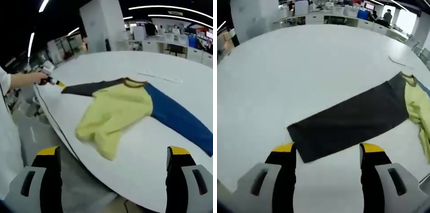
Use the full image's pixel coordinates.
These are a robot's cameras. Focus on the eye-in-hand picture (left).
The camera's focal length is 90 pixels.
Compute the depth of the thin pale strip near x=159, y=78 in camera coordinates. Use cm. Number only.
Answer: 47.3
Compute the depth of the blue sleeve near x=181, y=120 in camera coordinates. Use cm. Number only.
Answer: 25.7
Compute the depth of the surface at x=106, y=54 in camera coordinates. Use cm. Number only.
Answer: 118.9
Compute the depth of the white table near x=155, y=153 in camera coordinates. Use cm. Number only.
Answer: 22.0
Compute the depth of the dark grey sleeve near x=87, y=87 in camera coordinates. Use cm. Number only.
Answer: 57.8
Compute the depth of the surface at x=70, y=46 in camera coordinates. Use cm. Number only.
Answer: 481.2
